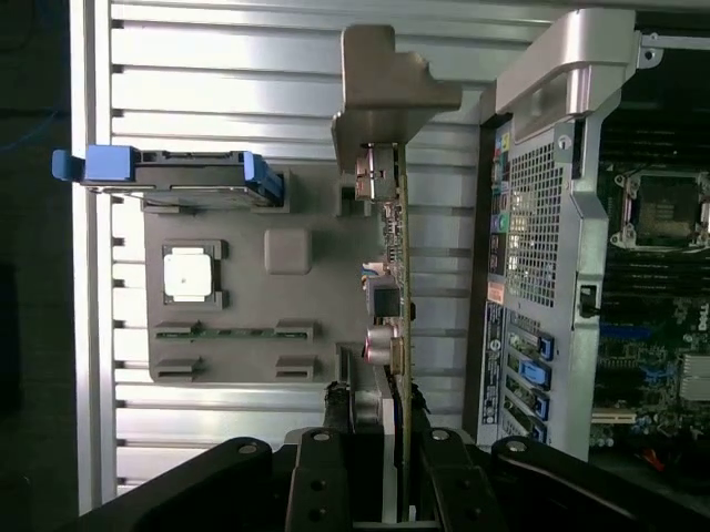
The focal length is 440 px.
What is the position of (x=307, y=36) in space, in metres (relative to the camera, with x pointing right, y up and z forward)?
(-0.043, 0.218, 0.402)

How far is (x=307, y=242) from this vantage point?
0.274 meters

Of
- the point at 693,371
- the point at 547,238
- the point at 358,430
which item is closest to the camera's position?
the point at 358,430

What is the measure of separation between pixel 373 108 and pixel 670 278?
0.432 m

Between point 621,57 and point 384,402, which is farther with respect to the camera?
point 621,57

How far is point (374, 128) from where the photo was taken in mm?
111

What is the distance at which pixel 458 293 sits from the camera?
425 millimetres

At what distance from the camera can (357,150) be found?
0.130 m

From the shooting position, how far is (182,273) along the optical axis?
0.395 m

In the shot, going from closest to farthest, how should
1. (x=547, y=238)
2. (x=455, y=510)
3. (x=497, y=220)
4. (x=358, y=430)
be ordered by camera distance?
(x=455, y=510), (x=358, y=430), (x=547, y=238), (x=497, y=220)

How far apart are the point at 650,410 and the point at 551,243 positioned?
25.9 cm

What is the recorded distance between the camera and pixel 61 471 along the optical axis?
52.23 inches

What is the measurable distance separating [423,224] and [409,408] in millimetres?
313

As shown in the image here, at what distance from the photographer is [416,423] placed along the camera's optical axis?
123 mm

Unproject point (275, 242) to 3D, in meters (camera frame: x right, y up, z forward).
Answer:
(-0.049, 0.018, 0.272)

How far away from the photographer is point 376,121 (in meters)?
0.107

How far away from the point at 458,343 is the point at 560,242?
7.00 inches

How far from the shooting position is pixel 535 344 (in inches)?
12.29

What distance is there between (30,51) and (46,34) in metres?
0.066

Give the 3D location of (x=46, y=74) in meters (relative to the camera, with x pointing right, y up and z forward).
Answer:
(-0.897, 0.572, 1.257)

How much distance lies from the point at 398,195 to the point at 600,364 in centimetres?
38.5

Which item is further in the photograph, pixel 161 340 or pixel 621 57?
pixel 161 340
